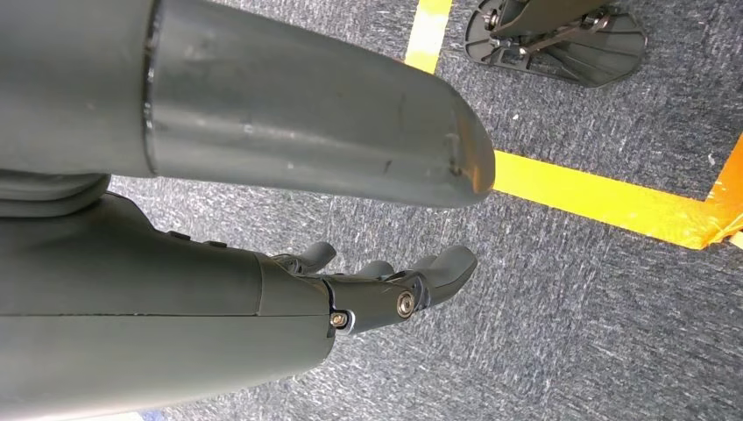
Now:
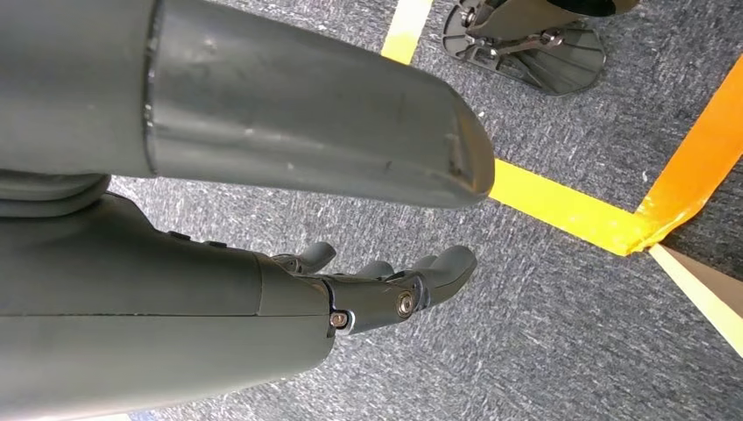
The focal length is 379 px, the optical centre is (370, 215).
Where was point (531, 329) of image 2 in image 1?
[601, 340]
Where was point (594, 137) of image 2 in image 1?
[645, 124]
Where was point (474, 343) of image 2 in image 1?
[538, 360]
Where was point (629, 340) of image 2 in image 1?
[722, 344]
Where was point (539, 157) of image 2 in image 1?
[585, 153]
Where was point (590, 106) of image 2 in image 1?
[636, 93]
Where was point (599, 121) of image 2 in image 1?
[649, 107]
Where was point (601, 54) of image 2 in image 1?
[641, 37]
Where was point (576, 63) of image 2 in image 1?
[614, 50]
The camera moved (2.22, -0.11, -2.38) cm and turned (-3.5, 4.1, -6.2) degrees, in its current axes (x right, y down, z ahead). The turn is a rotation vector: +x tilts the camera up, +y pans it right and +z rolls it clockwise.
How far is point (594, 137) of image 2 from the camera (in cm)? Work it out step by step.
Match in image 1: (645, 124)
Lens distortion: small
With the camera's turn undone = (645, 124) rotated by (3.5, -4.1, 6.2) degrees = (618, 132)
Shift in x = 618 − 594 = 24 px
Pixels from centre = 618 − 370 = 248 px
Depth = (focal length × move right − pixels from centre × move ahead) / shift = (379 × 2.22 − 248 × (-2.38)) / 24 = (841.38 − (-590.24)) / 24 = 1431.62 / 24 = 59.7 cm
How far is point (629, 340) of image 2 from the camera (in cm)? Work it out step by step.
Match in image 1: (722, 344)
Lens distortion: small
With the camera's turn undone = (722, 344) rotated by (3.5, -4.1, 6.2) degrees = (655, 345)
Shift in x = 655 − 629 = 26 px
Pixels from centre = 655 − 370 = 285 px
Depth = (focal length × move right − pixels from centre × move ahead) / shift = (379 × 2.22 − 285 × (-2.38)) / 26 = (841.38 − (-678.3)) / 26 = 1519.68 / 26 = 58.4 cm
